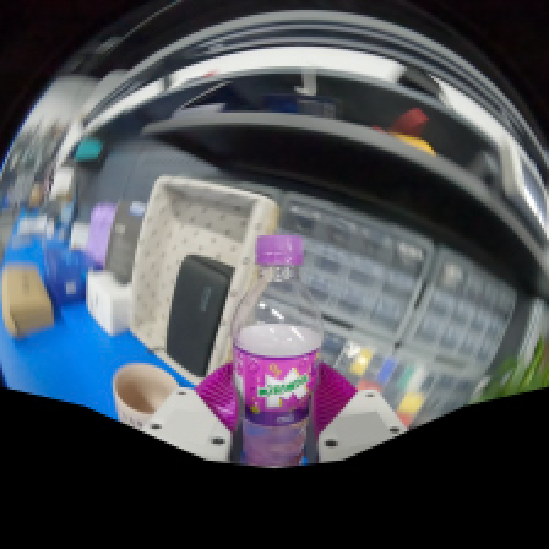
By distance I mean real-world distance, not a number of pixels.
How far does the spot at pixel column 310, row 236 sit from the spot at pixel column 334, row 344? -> 7.4 in
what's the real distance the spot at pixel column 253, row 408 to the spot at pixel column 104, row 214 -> 26.1 in
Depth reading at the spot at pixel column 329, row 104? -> 12.8 in
